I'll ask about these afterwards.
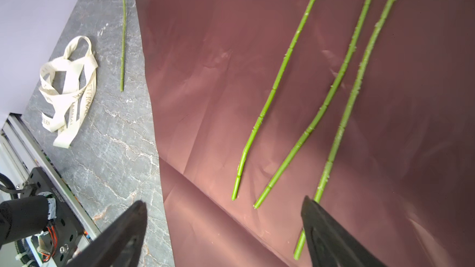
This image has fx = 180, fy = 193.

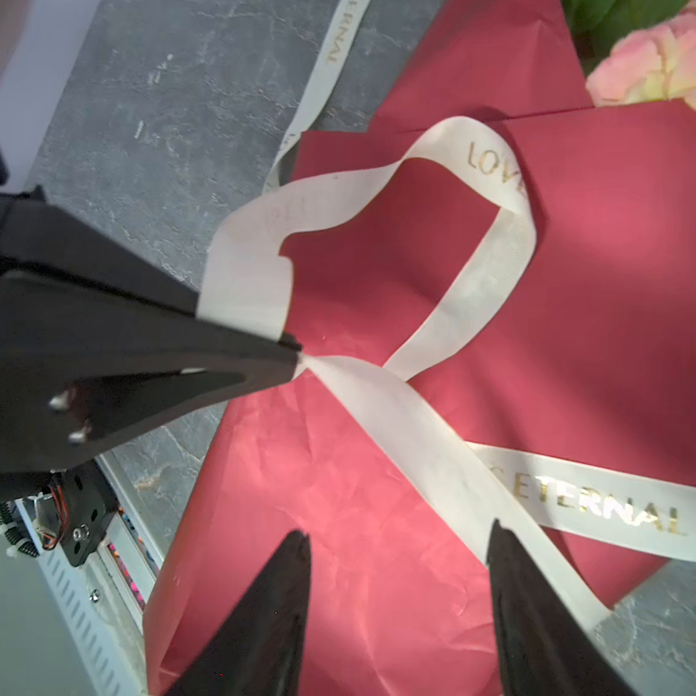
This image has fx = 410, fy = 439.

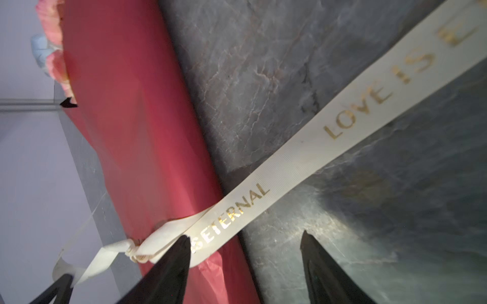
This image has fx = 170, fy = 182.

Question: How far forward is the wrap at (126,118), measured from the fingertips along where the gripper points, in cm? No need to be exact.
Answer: 8 cm

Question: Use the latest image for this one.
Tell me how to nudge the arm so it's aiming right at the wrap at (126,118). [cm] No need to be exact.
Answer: Left: 10 cm, up: 4 cm

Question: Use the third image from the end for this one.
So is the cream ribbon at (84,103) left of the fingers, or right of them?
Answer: Left

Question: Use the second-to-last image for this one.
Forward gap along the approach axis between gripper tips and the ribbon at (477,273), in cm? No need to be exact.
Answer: 11 cm

